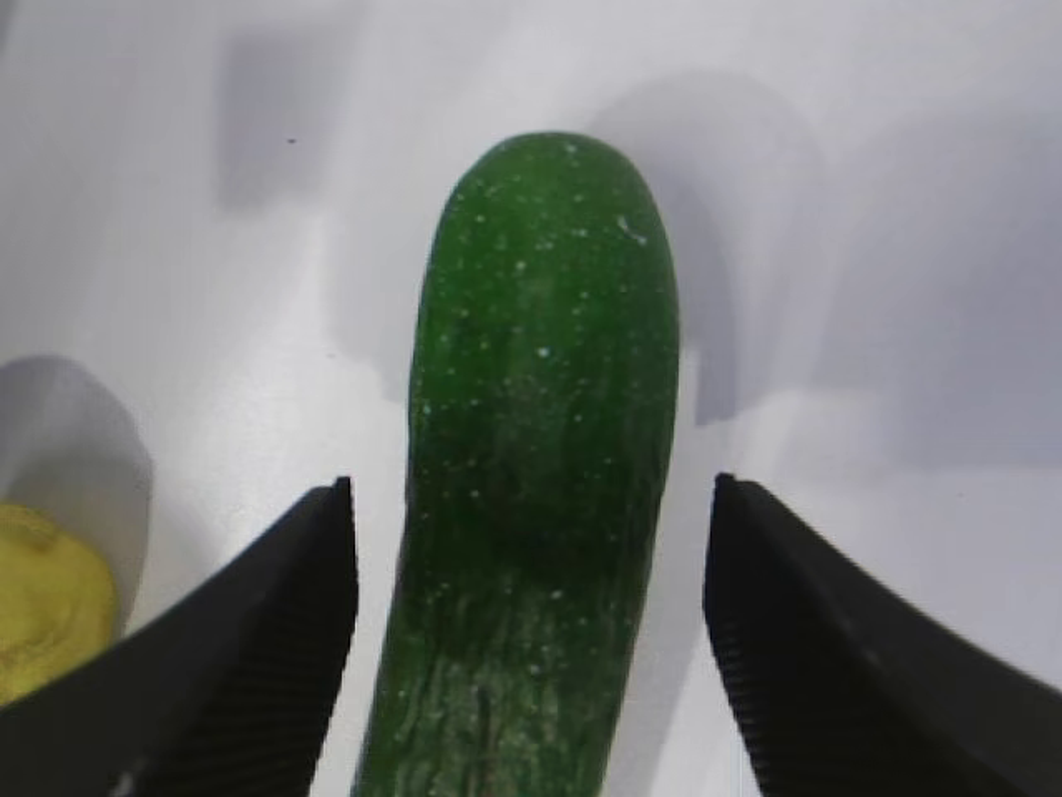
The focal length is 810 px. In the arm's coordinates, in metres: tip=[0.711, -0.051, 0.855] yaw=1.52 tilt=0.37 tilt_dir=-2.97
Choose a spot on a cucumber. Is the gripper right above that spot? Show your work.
Cucumber: pixel (540, 482)
Where the gripper would land: (526, 539)
Offset right in the image ~ 0.002 m
Offset up in the image ~ 0.009 m
Image right, in the arm's axes = (cos(yaw), sin(yaw)) = (cos(1.52), sin(1.52)) = (0.051, 0.999)
Image up, in the arm's axes = (-sin(yaw), cos(yaw)) = (-0.999, 0.051)
Move = offset right * image right + offset up * image up = 0.002 * (0.051, 0.999) + 0.009 * (-0.999, 0.051) = (-0.009, 0.002) m
Goal = tip + move = (0.711, -0.051) + (-0.009, 0.002) = (0.702, -0.049) m
Length of the move = sqrt((-0.009)**2 + 0.002**2) = 0.009 m
Lined up (within 0.02 m)? 0.009 < 0.02, so yes
